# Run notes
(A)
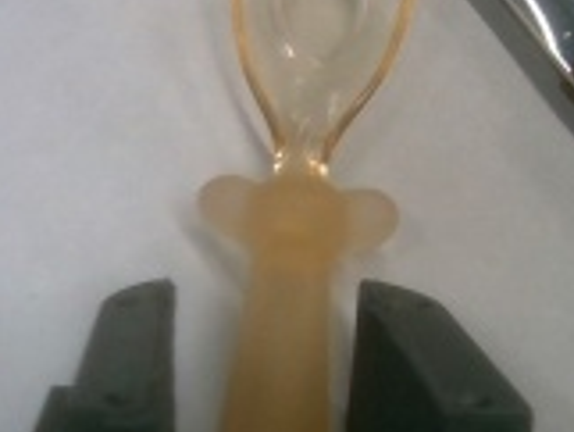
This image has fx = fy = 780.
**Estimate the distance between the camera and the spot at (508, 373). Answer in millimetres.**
114 mm

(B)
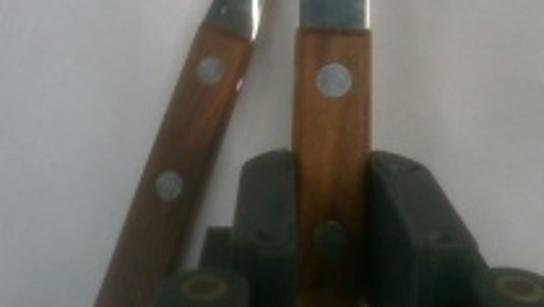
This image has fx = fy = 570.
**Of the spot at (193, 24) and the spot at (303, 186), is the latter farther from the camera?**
No

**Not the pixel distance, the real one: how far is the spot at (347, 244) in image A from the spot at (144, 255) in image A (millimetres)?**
30 mm

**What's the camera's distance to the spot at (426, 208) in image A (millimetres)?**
121 mm

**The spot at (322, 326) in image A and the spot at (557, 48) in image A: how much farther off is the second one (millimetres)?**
21 mm

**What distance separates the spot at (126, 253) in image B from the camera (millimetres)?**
128 mm

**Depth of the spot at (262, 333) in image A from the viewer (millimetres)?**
104 mm

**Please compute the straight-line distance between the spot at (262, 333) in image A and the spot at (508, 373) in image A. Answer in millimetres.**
37 mm

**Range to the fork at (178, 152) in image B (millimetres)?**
130 mm

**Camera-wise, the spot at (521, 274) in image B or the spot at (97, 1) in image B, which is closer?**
The spot at (521, 274) in image B

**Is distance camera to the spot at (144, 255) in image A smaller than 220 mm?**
Yes

